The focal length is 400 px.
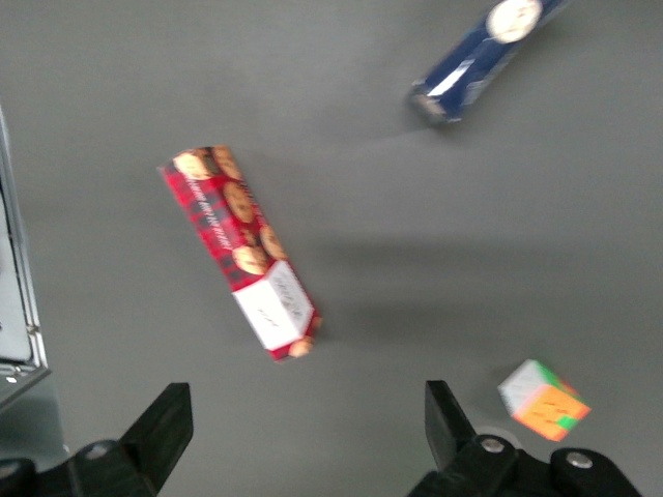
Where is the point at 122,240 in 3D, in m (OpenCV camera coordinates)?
(-0.268, -0.017, 0.507)

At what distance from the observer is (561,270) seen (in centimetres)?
46.7

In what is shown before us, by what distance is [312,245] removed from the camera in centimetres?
48.6

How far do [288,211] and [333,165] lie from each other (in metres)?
0.08

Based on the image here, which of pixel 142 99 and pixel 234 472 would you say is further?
pixel 234 472

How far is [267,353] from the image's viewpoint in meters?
0.53

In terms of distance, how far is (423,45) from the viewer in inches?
16.36

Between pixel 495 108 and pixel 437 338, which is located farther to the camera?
pixel 437 338

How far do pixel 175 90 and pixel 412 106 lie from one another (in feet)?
0.87

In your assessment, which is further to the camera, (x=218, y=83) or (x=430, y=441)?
(x=218, y=83)

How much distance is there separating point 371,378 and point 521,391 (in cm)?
18.0

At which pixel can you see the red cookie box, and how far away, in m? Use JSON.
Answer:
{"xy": [239, 252], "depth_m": 0.407}

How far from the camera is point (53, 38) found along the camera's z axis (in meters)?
0.45

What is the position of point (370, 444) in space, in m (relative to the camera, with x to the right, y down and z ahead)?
(0.050, 0.264, 0.554)

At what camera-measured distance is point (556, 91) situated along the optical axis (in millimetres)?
416

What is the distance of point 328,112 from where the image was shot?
443 mm

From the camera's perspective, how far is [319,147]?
1.492ft

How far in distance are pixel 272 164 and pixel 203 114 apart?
0.10m
